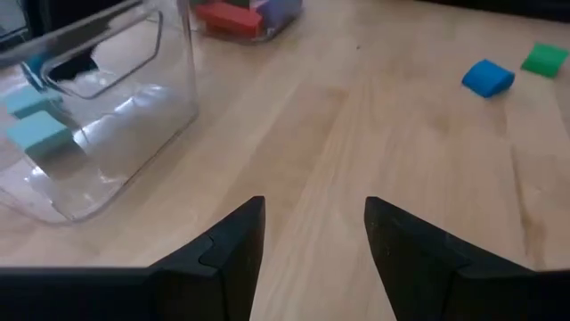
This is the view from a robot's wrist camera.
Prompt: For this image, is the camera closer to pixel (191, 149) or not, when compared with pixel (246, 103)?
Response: Yep

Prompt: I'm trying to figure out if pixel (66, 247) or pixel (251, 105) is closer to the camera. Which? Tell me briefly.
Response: That would be pixel (66, 247).

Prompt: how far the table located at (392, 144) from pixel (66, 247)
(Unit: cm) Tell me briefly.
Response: Approximately 23.1 centimetres.

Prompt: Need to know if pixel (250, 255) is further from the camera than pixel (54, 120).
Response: Nope

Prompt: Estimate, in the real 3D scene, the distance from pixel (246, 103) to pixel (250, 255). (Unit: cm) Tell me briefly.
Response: Roughly 19.8 centimetres.

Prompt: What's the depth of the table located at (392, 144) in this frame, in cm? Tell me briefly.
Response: Roughly 22.9 centimetres from the viewpoint.

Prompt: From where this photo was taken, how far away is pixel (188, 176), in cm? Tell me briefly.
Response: 20.6 centimetres.

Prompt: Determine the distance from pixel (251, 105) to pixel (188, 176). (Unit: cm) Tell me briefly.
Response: My estimate is 9.0 centimetres.

